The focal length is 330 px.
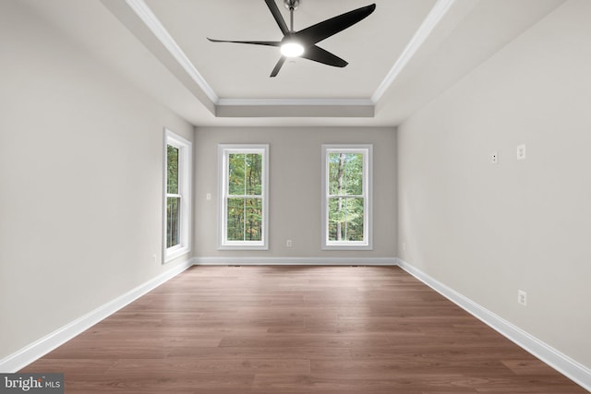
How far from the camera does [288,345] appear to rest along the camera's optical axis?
253 cm

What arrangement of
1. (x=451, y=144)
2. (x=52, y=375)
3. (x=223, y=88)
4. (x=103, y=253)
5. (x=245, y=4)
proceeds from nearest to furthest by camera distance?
(x=52, y=375) < (x=245, y=4) < (x=103, y=253) < (x=451, y=144) < (x=223, y=88)

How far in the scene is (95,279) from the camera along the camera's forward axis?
3018mm

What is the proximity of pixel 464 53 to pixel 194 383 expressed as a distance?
3367 millimetres

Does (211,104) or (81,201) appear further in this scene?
(211,104)

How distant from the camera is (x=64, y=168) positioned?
8.51 feet

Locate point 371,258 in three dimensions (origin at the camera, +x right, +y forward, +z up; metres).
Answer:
(1.35, 5.77, -1.10)

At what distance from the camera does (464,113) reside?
3445 mm

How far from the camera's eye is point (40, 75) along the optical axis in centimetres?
235

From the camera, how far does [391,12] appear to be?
9.01 feet

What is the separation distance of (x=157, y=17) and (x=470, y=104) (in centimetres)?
308

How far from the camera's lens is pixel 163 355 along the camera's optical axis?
2367 mm

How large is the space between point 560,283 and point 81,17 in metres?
3.82

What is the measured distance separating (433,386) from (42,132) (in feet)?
10.4

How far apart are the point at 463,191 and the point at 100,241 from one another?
12.2 ft

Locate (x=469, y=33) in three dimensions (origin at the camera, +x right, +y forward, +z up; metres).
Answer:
(1.37, 2.56, 1.29)

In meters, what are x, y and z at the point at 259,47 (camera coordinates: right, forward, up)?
(-0.37, 3.38, 1.55)

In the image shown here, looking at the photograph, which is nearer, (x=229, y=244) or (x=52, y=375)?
(x=52, y=375)

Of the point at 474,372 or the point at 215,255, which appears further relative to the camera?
the point at 215,255

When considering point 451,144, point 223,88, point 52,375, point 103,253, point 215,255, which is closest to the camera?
point 52,375

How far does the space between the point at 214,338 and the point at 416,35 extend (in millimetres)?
3273

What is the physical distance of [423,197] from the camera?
4.58 m

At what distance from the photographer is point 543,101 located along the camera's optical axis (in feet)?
7.72
